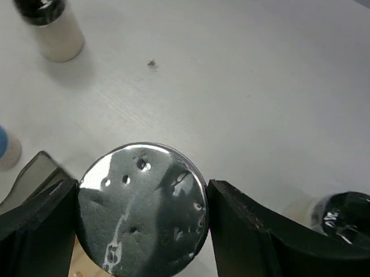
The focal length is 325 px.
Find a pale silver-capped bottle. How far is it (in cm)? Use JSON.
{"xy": [142, 212], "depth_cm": 13.0}
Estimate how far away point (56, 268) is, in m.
0.11
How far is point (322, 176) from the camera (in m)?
0.40
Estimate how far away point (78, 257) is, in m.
0.39
